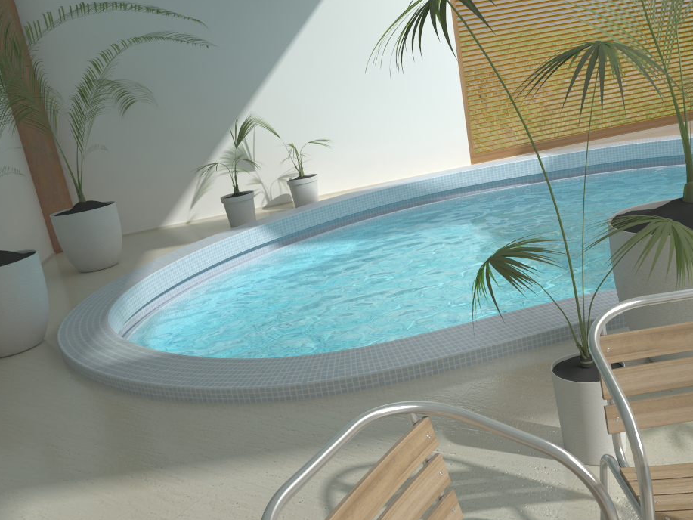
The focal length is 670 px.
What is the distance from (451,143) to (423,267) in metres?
3.96

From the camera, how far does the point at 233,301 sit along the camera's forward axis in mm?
5972

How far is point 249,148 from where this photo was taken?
8.99 m

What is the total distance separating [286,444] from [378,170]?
685cm

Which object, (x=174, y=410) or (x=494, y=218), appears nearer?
(x=174, y=410)

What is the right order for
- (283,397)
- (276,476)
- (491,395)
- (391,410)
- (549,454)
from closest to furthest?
(549,454) < (391,410) < (276,476) < (491,395) < (283,397)

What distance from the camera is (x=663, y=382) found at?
5.61 feet

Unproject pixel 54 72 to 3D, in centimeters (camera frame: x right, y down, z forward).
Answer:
(-362, -233, 840)

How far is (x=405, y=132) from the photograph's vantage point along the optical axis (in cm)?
928

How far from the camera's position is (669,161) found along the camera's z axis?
27.7 feet

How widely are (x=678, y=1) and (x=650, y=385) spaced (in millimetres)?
1399

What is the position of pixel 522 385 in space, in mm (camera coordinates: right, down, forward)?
(781, 558, 2955)

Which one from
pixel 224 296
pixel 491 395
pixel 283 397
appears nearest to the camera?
pixel 491 395

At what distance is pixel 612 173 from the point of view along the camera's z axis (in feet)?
28.2

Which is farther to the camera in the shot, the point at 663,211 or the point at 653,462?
the point at 663,211

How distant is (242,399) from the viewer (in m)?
3.30

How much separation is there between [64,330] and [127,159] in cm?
443

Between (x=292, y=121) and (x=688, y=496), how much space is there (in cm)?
799

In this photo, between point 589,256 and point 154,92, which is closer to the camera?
point 589,256

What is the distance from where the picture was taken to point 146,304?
6.12 metres

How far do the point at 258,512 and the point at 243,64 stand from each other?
7.29m

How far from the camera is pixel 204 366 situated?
12.0ft

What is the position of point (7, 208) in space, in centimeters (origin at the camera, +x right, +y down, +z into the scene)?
(-364, -55, 727)
